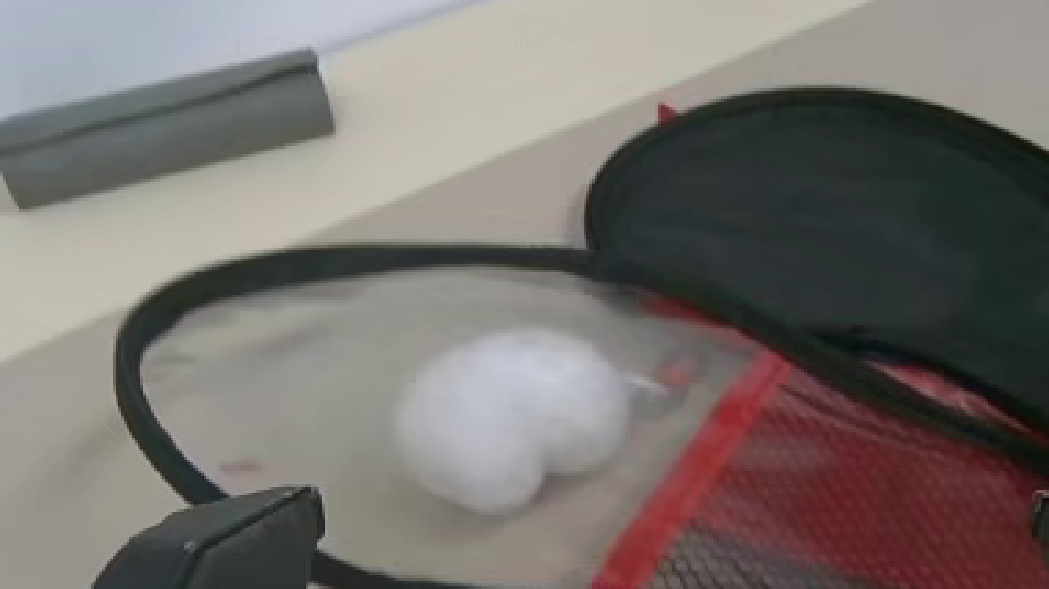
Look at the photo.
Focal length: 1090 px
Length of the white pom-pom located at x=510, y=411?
69mm
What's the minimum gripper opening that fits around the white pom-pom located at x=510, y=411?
45mm
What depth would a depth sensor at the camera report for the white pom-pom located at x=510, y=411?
306mm
